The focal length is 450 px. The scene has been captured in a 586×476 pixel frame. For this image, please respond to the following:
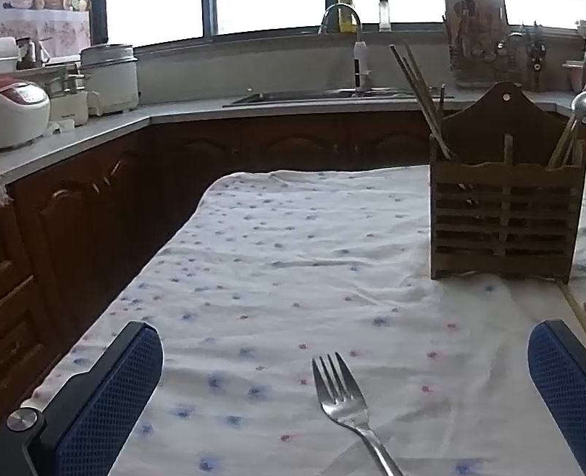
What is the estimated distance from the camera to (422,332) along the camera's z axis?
33.9 centimetres

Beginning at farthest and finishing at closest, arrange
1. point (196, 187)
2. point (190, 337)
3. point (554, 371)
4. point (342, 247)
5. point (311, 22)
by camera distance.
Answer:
point (311, 22), point (196, 187), point (342, 247), point (190, 337), point (554, 371)

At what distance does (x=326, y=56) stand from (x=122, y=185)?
106.6cm

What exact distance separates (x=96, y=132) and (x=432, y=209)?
1.186m

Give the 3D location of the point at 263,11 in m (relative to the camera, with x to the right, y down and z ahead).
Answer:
(-0.168, -1.099, 1.983)

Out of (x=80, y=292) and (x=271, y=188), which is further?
(x=80, y=292)

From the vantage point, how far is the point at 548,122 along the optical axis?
379 millimetres

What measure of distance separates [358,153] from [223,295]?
1099mm

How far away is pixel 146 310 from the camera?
1.323ft

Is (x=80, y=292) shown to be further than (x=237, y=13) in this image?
No

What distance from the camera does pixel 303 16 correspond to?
195.7 cm

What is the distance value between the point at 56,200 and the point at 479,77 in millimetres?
1588

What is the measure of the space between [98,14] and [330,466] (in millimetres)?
2515

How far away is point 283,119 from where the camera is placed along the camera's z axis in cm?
143.1

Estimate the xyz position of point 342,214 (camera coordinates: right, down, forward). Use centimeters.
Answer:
(6.7, -3.2, 59.5)

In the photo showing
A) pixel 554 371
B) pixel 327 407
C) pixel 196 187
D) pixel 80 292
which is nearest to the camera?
pixel 554 371

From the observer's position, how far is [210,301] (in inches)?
16.25

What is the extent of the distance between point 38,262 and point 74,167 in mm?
295

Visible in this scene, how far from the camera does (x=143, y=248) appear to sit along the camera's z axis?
4.973 feet

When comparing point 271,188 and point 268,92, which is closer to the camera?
point 271,188

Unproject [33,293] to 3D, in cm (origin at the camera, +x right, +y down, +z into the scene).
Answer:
(-65.1, 15.1, 97.7)

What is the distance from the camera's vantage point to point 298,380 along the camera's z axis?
0.995 ft

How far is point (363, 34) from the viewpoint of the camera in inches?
70.54
